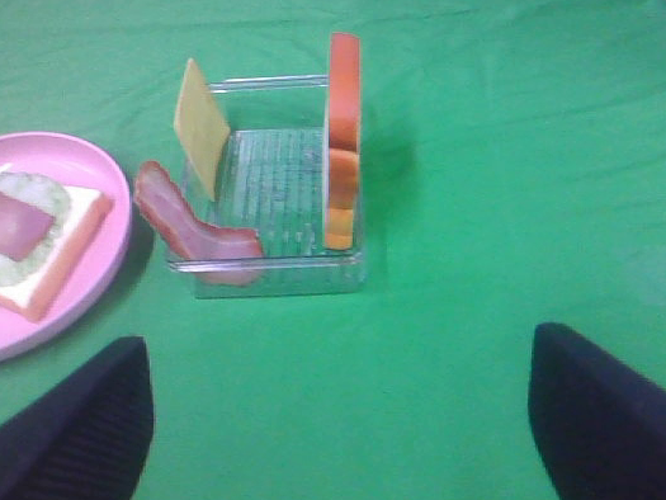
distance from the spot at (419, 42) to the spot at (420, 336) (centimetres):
32.4
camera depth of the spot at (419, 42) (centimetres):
61.1
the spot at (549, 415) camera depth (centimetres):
11.3
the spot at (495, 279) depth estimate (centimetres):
44.2
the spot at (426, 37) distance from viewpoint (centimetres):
61.4
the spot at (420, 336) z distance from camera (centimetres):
42.0
